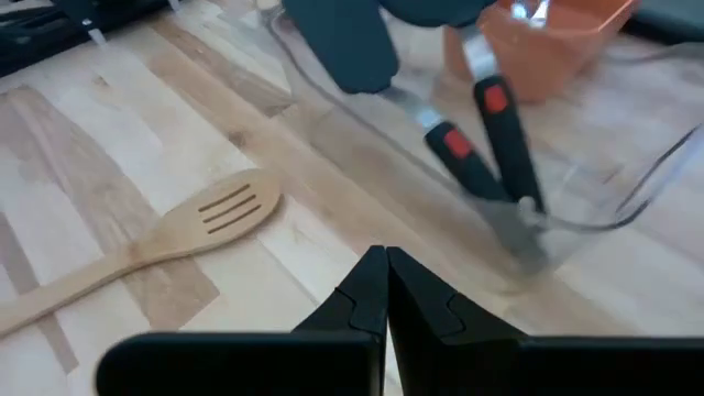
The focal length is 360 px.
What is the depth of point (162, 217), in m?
0.287
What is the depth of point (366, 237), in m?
0.270
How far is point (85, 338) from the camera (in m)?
0.236
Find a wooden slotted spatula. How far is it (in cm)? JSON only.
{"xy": [226, 210], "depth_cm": 28.5}
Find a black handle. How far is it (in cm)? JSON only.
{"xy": [495, 98], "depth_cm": 25.7}
